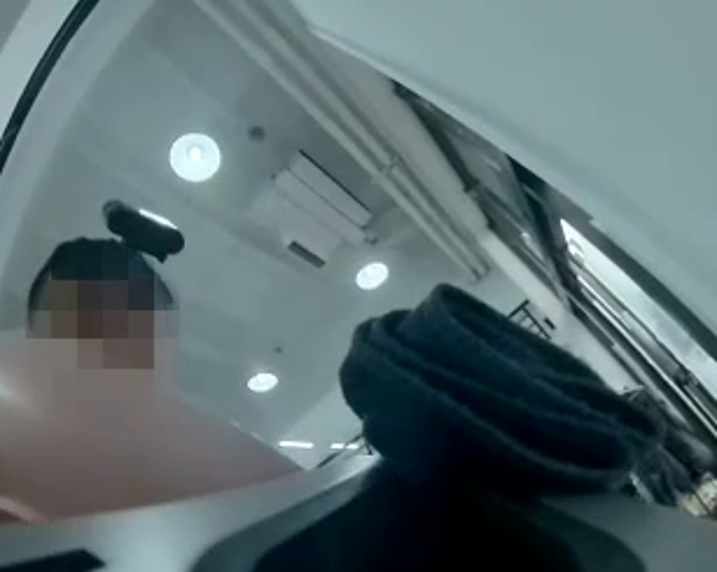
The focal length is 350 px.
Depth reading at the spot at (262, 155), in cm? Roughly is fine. 378 cm
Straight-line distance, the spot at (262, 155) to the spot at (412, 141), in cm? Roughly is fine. 164 cm
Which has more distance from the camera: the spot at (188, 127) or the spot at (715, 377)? the spot at (188, 127)
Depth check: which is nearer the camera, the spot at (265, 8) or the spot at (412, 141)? the spot at (265, 8)
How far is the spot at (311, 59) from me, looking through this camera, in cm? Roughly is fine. 290 cm
